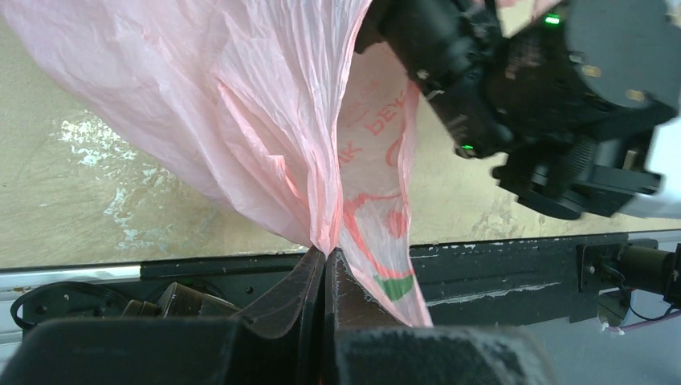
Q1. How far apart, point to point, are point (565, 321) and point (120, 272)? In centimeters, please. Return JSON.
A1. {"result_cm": 54.6}

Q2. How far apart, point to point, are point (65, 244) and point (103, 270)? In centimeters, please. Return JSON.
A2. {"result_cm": 3.2}

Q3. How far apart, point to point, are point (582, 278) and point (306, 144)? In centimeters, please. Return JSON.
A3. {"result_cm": 52.3}

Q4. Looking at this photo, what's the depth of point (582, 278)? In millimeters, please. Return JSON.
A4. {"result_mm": 491}

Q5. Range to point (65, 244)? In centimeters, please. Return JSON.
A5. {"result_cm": 24.8}

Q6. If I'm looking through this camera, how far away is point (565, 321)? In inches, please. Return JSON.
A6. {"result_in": 19.0}

